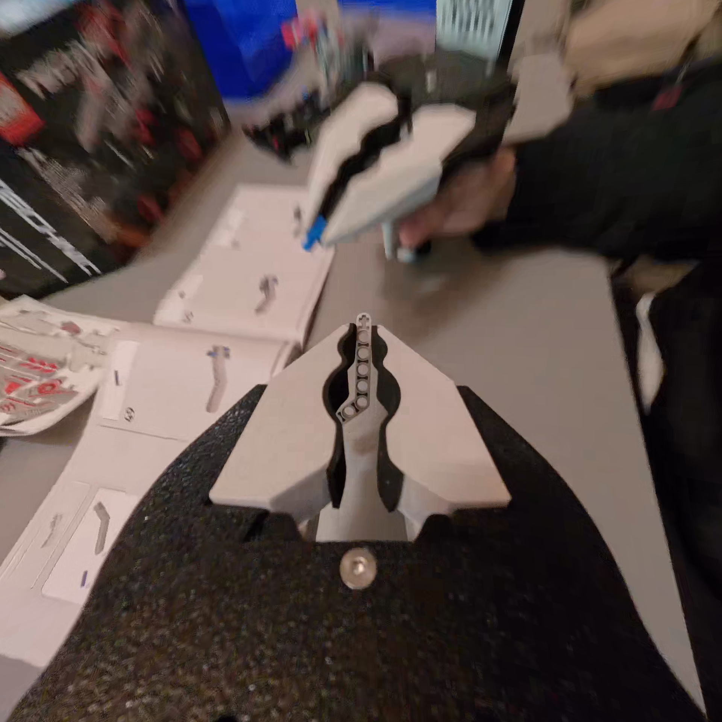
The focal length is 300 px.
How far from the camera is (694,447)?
7.66 inches

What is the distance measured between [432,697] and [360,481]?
147 millimetres

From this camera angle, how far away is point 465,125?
146 millimetres

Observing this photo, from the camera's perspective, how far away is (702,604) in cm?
17.9

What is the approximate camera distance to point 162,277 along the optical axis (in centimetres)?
27.6

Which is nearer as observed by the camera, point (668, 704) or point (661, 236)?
point (668, 704)

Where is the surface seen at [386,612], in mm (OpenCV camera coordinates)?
(4, 38, 45)

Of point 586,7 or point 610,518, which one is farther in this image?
point 586,7

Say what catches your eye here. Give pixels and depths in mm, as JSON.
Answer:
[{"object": "open instruction booklet", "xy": [249, 273], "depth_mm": 267}, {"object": "small blue pin", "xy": [314, 233], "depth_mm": 124}, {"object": "grey bent beam", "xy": [361, 370], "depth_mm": 141}, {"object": "grey table", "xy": [488, 352], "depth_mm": 219}]

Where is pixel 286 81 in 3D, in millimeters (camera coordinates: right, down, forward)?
(-112, -421, 456)

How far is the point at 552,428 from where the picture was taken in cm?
19.0

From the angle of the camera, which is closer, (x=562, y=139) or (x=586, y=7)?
(x=562, y=139)

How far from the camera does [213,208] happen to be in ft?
1.052

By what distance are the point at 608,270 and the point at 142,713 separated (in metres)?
0.339

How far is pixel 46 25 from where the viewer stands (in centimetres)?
20.6

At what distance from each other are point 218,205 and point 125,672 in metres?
0.370

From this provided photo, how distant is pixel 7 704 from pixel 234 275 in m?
0.273

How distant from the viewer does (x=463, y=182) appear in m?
0.175
